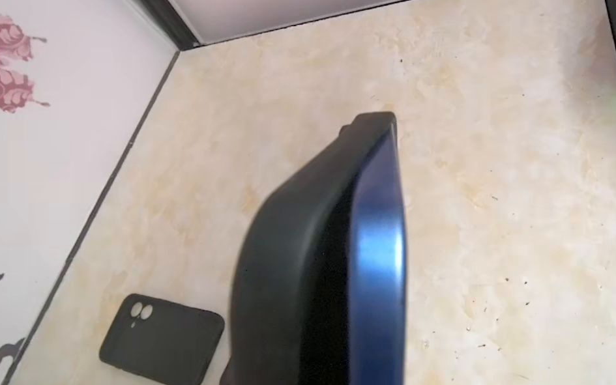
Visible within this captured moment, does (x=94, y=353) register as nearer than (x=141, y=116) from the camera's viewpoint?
Yes

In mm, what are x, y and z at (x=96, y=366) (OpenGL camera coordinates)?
(-233, -183, -539)

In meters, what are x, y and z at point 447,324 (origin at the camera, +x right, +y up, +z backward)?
(0.126, -0.109, -0.377)

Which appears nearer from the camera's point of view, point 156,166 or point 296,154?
point 296,154

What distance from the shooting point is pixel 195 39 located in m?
0.922

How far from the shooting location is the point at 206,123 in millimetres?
699

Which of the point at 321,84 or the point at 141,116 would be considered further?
the point at 141,116

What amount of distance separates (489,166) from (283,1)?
1.707 feet

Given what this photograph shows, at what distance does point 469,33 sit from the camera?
549 mm

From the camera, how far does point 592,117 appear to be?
0.410m

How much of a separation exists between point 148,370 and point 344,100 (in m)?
0.375

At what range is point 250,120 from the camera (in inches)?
25.74

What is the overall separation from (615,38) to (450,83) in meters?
0.187

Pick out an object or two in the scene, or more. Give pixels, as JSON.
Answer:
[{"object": "blue phone", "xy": [375, 281]}]

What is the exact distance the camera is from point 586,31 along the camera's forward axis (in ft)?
1.530

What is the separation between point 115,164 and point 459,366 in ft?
2.112

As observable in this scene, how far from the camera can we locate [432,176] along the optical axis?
462 millimetres

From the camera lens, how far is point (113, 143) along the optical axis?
787 millimetres
